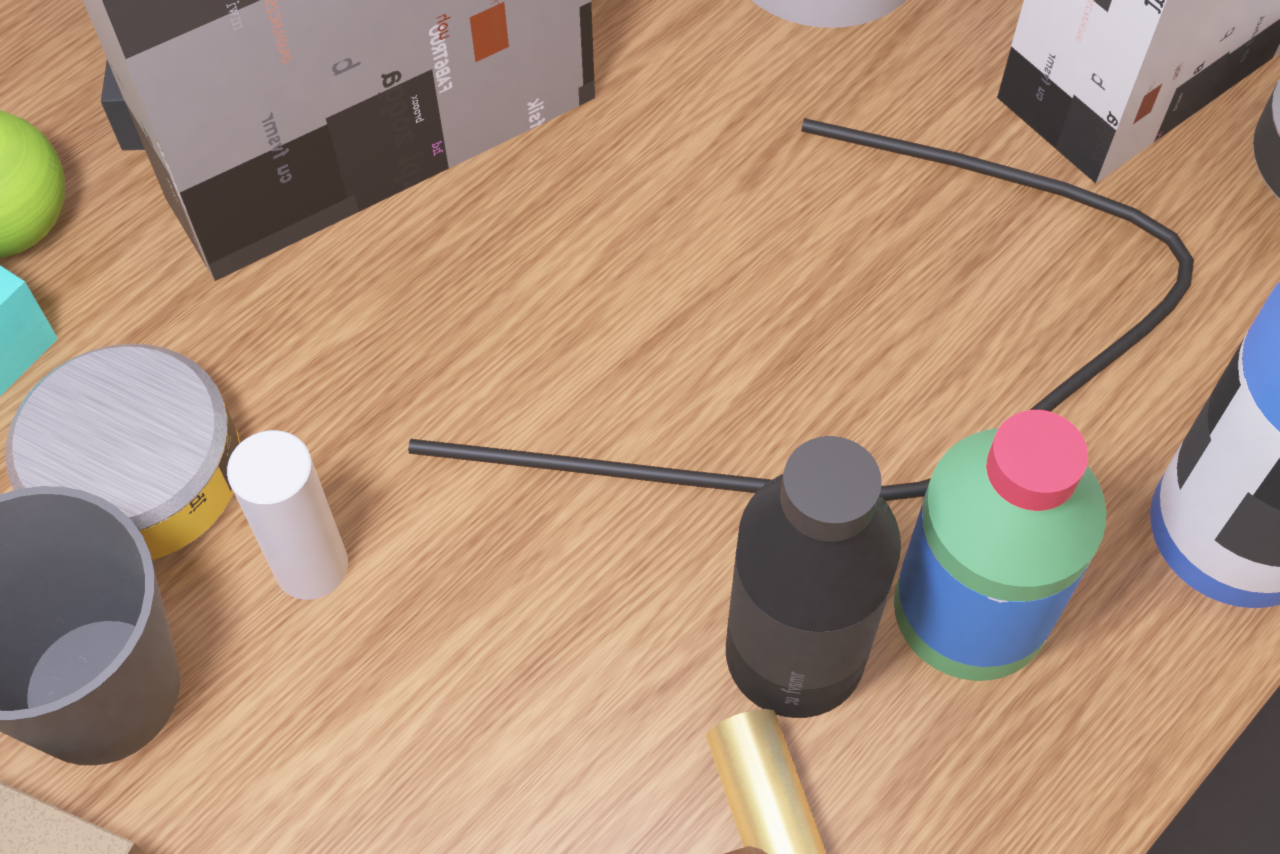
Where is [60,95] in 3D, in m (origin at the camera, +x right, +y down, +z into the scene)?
(-0.267, -0.153, 0.767)

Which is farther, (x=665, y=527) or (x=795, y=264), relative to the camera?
(x=795, y=264)

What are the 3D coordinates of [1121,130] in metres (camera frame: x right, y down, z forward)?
(0.206, -0.127, 0.712)

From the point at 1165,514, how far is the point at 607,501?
0.217m

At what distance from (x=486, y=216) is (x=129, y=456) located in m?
0.191

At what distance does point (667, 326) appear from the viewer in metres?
0.705

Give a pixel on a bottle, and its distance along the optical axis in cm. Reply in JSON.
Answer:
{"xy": [999, 546], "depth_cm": 54.6}

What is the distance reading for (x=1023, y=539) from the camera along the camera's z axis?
0.543m

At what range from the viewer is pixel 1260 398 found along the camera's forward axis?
1.795 feet

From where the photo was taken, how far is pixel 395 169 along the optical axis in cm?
72.4

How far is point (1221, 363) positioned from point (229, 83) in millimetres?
416

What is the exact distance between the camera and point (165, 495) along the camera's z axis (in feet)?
2.059

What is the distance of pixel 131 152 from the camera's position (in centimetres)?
75.1

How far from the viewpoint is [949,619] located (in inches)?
23.26

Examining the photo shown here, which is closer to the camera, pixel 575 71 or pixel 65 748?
pixel 65 748

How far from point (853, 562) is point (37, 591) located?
0.300 meters

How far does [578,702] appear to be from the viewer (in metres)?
0.624

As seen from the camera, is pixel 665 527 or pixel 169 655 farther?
pixel 665 527

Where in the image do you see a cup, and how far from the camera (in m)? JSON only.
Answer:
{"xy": [80, 629], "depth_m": 0.635}
